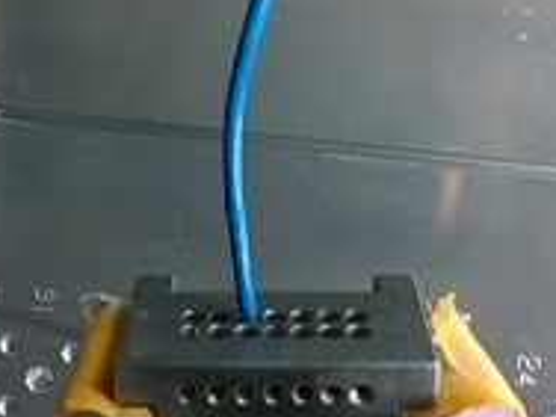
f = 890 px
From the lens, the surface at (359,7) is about 233 mm away.
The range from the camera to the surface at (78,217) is 256 mm.
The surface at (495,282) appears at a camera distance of 241 mm.
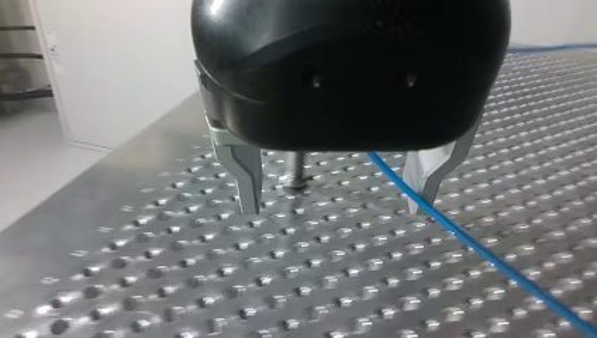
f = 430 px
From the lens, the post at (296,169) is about 272 mm away.
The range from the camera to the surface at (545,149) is 344 mm.
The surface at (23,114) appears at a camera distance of 1770 mm.
